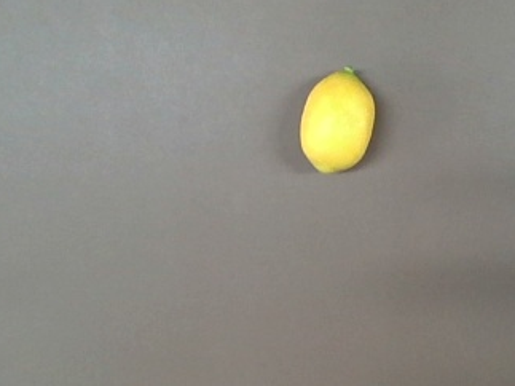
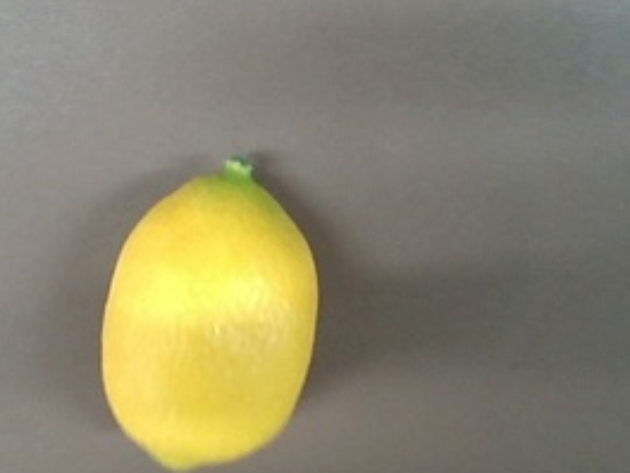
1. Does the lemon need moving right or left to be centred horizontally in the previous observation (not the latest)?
left
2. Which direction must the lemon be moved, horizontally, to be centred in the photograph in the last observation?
right
